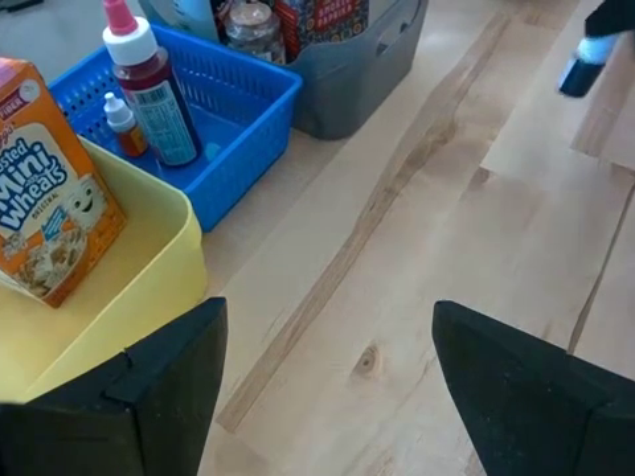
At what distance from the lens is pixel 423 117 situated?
1.051 ft

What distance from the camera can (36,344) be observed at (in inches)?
9.25

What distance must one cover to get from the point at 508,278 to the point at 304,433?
5.49 inches

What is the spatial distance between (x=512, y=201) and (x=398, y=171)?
0.073m

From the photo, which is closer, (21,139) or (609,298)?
(21,139)

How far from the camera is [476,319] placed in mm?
94

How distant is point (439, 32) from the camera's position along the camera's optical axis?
376 millimetres

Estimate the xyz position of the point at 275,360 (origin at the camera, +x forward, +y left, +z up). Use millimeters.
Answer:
(226, 22, -65)

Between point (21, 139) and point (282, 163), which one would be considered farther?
point (282, 163)

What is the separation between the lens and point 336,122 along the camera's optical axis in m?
0.300

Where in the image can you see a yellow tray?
(151, 251)

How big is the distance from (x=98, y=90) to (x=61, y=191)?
4.66 inches

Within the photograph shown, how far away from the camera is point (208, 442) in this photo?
8.06 inches

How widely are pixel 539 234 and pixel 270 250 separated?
6.30 inches

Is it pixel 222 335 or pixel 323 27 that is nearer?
pixel 222 335

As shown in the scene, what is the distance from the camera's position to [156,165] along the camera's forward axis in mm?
306

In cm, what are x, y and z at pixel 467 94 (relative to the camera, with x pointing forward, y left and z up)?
(33.1, -11.3, 10.8)

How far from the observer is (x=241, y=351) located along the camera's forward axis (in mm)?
229
